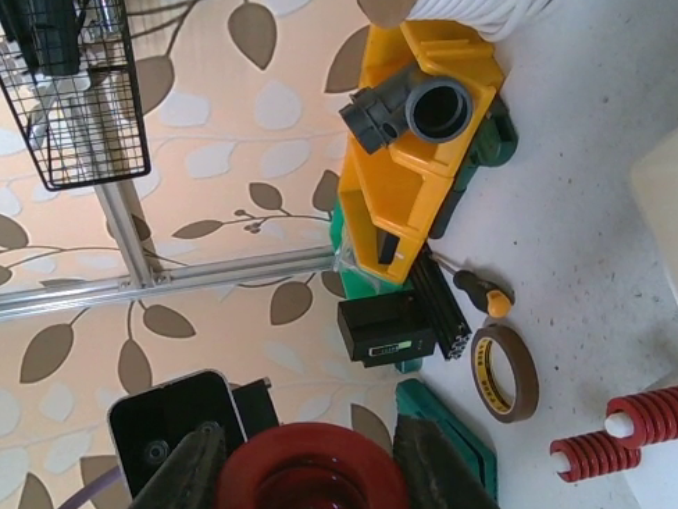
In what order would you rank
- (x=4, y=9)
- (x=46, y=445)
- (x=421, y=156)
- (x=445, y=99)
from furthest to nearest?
(x=46, y=445) > (x=421, y=156) > (x=445, y=99) > (x=4, y=9)

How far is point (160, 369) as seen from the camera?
2.860 feet

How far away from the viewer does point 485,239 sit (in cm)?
58.5

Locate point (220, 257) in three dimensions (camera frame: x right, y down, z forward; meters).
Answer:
(-0.210, 0.006, 0.938)

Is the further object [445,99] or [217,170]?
[217,170]

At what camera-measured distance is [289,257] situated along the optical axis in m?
0.98

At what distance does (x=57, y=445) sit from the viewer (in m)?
0.79

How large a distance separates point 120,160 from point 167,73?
127mm

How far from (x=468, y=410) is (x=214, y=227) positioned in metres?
0.47

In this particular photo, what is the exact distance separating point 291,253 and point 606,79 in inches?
25.91

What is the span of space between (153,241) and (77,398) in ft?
0.92

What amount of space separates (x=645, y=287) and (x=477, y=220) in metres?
0.23

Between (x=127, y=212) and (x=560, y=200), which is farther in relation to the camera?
(x=127, y=212)

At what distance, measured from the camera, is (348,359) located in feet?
3.02

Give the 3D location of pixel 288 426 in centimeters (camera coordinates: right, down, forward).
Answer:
(-0.9, 2.9, 9.0)

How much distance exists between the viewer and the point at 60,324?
2.911 ft

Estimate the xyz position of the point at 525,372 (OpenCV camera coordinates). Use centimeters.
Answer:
(17.8, 11.2, 52.8)

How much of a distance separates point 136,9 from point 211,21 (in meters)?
0.07

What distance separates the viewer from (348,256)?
0.87 meters

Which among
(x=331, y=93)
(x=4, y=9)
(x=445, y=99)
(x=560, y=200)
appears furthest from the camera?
(x=331, y=93)

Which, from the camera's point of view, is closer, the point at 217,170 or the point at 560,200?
the point at 560,200

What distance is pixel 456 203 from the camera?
2.077ft

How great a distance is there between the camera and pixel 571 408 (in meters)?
0.48
